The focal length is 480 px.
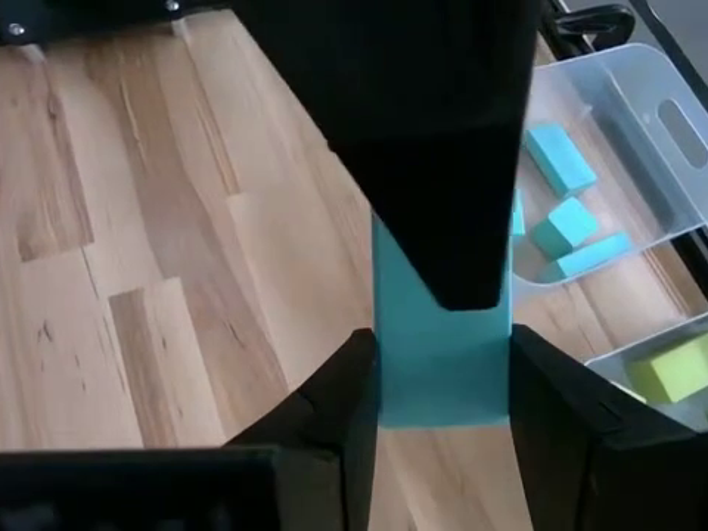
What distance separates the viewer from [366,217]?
1.153 feet

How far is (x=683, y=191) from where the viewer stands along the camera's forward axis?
34.2 centimetres

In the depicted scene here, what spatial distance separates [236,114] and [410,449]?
0.896ft

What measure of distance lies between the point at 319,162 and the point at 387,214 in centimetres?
30.0

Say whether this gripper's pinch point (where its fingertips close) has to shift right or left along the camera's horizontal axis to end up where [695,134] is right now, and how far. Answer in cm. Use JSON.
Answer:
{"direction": "right", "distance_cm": 22.5}

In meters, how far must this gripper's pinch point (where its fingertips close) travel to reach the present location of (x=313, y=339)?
0.216

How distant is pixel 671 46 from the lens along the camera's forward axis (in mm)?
1696

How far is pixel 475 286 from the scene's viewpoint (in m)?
0.084

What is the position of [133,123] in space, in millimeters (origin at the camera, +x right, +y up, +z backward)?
(-160, 104, -362)

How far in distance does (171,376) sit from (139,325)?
0.040 m

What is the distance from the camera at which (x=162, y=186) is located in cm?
34.6

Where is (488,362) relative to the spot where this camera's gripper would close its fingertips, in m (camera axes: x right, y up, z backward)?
(0.008, -0.001, 0.013)

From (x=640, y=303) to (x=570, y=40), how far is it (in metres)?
0.248

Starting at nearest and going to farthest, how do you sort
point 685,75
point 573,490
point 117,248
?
point 573,490 → point 117,248 → point 685,75

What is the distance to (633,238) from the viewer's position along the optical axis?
1.193ft

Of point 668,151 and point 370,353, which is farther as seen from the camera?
point 668,151

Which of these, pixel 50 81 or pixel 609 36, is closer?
pixel 50 81

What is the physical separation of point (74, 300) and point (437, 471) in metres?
0.252

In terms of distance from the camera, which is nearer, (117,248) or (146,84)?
(117,248)

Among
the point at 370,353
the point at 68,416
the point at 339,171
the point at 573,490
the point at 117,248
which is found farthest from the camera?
the point at 339,171

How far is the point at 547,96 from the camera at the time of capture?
0.381 meters

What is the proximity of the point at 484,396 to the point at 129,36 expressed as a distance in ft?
1.357

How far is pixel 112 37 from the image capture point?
0.388m

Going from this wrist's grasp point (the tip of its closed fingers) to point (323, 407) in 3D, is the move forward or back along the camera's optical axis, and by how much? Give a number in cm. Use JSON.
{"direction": "back", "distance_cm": 3.9}

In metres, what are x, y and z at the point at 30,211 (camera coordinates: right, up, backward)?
(-0.213, 0.035, -0.331)

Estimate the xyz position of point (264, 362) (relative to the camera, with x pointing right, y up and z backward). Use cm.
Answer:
(-5.6, -6.1, -30.8)

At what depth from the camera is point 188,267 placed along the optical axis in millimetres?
326
